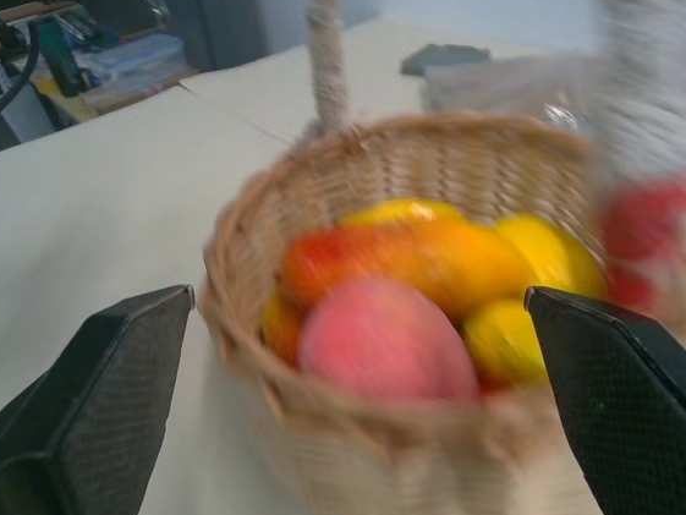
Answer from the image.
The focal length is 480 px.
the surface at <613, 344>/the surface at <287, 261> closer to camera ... the surface at <613, 344>
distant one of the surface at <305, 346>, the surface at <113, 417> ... the surface at <305, 346>
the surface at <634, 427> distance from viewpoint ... 7 centimetres
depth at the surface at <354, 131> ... 27 centimetres
